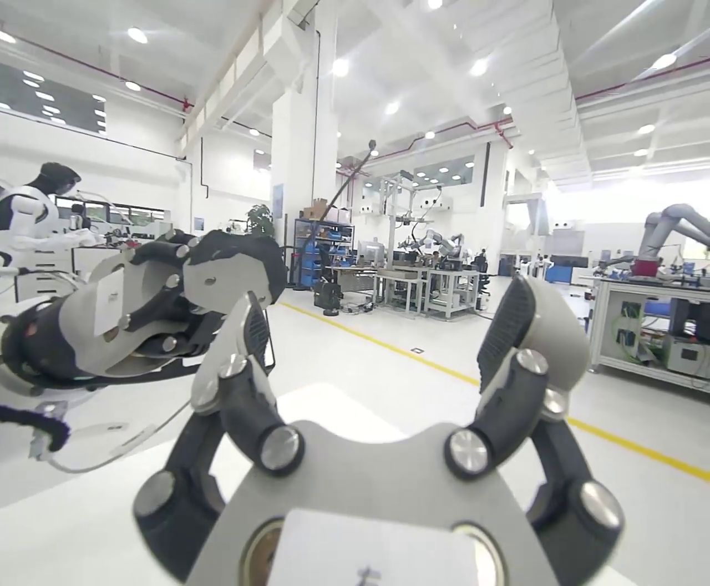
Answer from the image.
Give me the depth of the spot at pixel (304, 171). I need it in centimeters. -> 484.8 cm.
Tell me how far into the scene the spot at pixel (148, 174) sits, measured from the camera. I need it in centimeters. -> 597.2 cm.
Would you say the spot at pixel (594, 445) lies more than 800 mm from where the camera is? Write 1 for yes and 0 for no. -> 1
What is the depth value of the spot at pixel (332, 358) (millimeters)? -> 2402 mm.
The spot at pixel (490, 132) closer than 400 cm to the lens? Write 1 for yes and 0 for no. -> 0
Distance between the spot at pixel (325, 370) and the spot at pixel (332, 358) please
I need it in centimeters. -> 25.2 cm.
